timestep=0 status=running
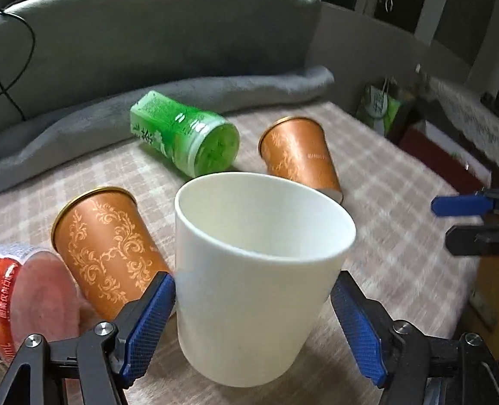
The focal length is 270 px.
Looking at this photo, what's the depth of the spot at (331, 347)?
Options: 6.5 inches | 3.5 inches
6.5 inches
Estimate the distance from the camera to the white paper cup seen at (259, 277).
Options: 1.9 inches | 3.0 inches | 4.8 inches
3.0 inches
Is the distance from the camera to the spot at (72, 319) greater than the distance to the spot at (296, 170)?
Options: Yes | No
No
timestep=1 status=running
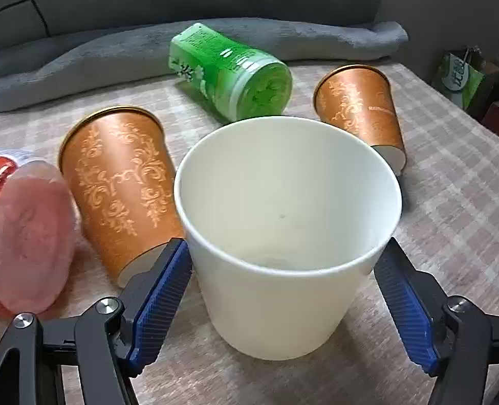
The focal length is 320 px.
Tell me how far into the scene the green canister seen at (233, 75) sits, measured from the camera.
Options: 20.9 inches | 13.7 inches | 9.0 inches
9.0 inches
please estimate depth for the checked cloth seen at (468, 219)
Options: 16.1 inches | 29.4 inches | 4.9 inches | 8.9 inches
8.9 inches
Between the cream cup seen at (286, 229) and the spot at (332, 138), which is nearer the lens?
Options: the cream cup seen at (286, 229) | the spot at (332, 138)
the spot at (332, 138)
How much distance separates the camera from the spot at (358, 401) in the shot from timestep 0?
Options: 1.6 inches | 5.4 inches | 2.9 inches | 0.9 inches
5.4 inches
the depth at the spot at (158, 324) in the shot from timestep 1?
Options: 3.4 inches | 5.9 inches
3.4 inches
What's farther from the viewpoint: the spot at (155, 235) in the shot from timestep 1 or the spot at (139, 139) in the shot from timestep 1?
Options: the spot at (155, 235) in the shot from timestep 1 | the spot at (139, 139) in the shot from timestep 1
the spot at (139, 139) in the shot from timestep 1
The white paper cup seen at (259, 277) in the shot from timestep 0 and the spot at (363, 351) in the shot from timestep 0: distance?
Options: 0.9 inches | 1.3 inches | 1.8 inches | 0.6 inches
1.8 inches
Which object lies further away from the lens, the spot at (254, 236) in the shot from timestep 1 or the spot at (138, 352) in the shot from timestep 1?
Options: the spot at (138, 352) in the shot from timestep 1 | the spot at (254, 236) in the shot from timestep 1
the spot at (254, 236) in the shot from timestep 1
